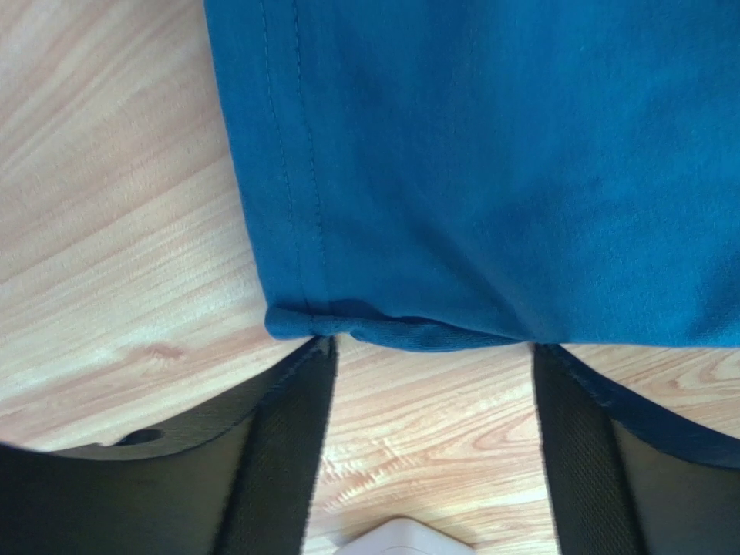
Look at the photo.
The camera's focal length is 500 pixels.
Looking down from my wrist, is the pinched blue cloth seen at column 549, row 170 off to my left? (Y/N)
Answer:
N
How far does the camera sit from the pinched blue cloth seen at column 549, row 170? Round it.
Answer:
approximately 11 cm
